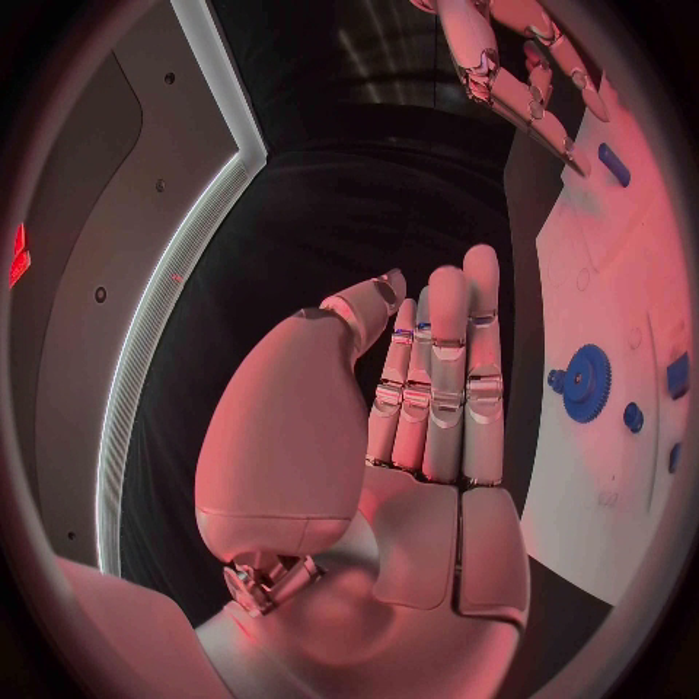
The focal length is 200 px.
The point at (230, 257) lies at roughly 96.2 centimetres from the camera.
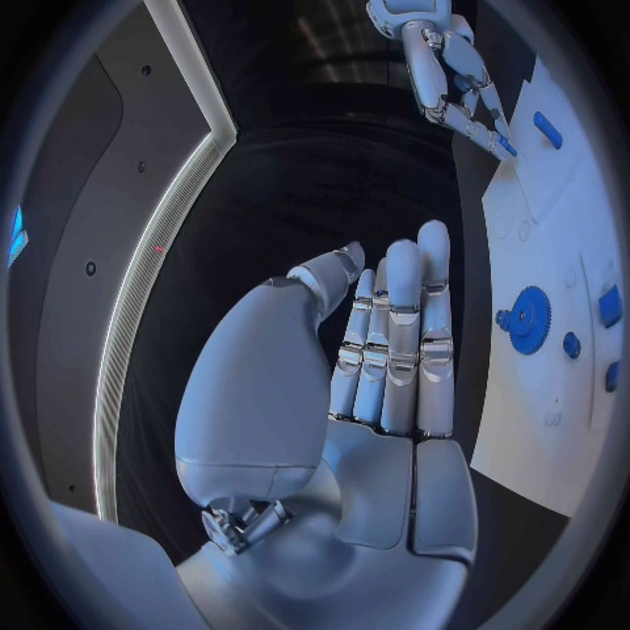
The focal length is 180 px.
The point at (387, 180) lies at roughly 75.6 centimetres from the camera.
